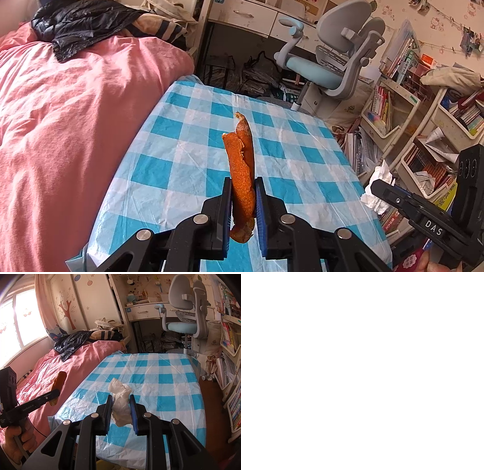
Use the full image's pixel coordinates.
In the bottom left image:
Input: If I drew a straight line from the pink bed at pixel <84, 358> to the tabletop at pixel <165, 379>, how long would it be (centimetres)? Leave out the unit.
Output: 48.8
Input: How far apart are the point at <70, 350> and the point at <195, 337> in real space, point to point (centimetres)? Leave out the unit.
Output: 101.1
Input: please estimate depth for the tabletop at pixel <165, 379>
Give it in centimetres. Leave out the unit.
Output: 30.9
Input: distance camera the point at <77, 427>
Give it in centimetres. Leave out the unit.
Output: 6.3
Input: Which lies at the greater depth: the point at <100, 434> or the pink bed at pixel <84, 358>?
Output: pink bed at pixel <84, 358>
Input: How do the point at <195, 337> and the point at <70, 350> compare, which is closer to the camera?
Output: point at <195, 337>
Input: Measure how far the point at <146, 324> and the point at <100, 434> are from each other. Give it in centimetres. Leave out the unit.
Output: 174.7
